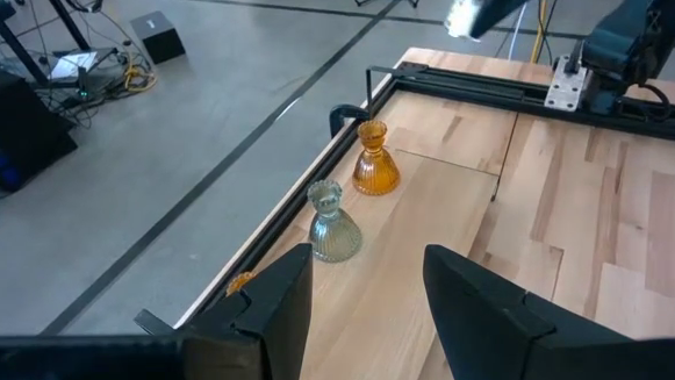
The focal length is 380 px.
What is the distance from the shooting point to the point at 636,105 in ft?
2.034

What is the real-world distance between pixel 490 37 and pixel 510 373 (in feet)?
9.607

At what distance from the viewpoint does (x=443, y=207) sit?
49.9 centimetres

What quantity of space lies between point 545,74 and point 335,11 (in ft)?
9.365

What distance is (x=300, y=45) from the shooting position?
2884mm

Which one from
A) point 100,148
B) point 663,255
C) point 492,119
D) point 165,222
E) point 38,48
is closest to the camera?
point 663,255

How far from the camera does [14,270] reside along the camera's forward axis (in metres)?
1.711

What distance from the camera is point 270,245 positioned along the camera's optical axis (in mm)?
543

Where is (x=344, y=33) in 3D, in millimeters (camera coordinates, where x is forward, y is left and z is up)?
(2921, -53, 1215)

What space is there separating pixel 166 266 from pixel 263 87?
1.399m

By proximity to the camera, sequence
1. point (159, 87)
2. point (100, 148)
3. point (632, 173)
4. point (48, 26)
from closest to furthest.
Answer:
1. point (632, 173)
2. point (100, 148)
3. point (159, 87)
4. point (48, 26)

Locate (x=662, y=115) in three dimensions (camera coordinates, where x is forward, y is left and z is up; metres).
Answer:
(0.606, -0.526, 0.120)

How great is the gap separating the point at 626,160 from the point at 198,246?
155.0cm

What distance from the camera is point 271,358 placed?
0.063 m

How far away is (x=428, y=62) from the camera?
83.0 cm

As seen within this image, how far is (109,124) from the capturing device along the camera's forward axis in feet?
8.093

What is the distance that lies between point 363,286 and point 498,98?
0.473 meters

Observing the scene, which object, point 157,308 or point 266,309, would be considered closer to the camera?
point 266,309

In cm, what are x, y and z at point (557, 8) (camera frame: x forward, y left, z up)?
(276.7, -161.7, 133.6)

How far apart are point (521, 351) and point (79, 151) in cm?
277.9

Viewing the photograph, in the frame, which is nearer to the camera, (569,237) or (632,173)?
(569,237)

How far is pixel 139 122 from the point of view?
244.4cm
